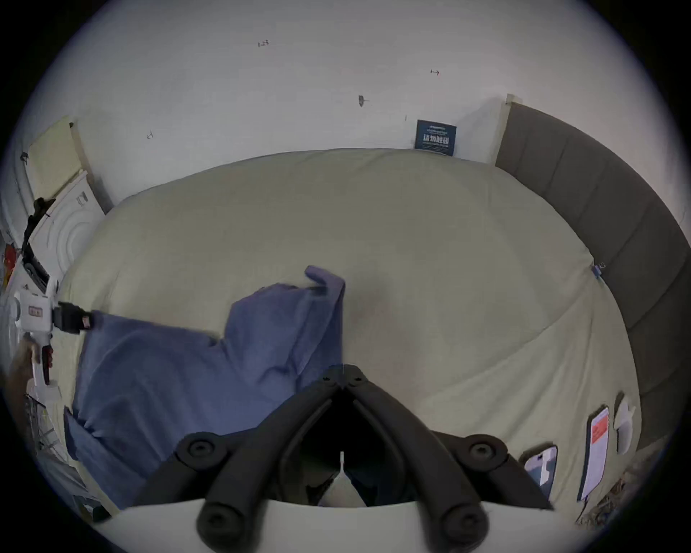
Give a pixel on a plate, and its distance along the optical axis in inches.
plate not visible

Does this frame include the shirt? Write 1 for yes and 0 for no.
1

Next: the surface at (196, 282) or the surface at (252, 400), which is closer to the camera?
the surface at (252, 400)

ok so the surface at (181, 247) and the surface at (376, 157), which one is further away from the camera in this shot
the surface at (376, 157)

